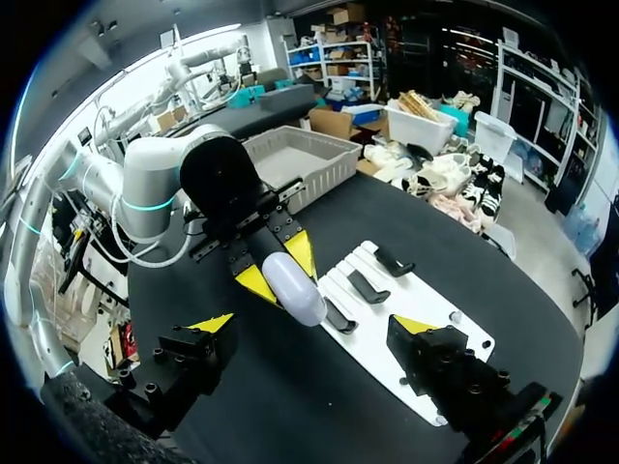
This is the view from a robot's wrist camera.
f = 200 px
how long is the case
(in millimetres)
Approximately 54 mm
